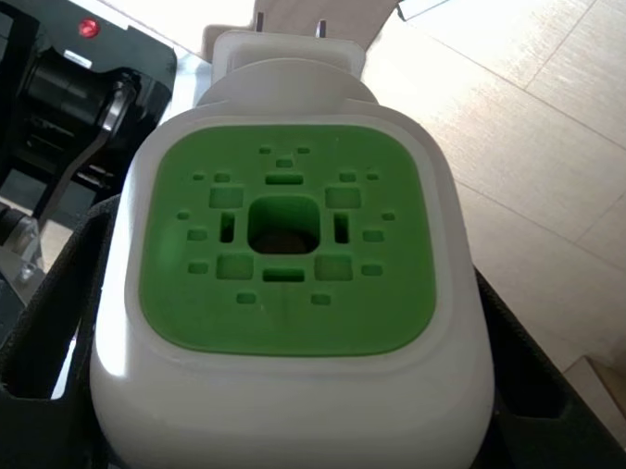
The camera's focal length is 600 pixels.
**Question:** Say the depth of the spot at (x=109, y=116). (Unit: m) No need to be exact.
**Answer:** Around 0.88 m.

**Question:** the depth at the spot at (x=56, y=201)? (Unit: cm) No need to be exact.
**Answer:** About 83 cm.

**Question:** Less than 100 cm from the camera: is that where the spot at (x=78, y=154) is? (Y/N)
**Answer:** Y.

